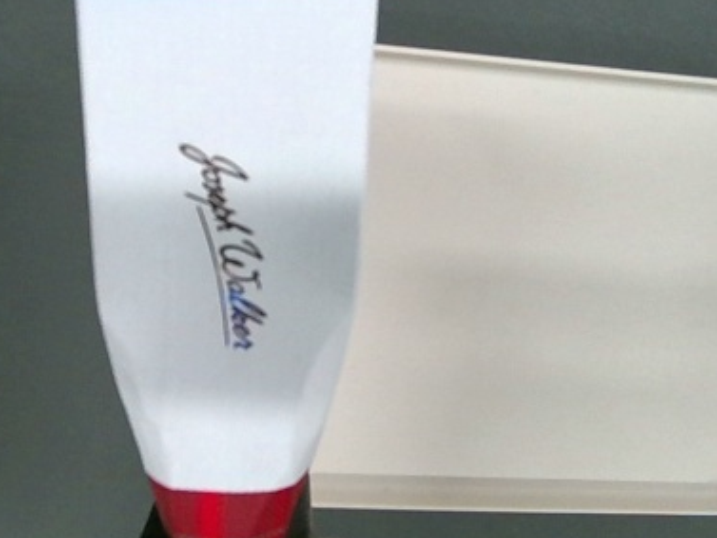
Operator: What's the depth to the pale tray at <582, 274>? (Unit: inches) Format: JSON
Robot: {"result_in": 17.4}
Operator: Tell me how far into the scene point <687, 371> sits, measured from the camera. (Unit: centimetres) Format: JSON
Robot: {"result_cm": 47.4}
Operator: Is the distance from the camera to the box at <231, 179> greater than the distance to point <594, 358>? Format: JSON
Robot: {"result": false}
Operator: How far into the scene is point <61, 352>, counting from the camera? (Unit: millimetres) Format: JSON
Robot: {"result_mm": 402}
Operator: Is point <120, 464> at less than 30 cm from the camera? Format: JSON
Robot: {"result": false}
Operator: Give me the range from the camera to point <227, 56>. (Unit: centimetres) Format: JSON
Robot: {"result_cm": 9.7}
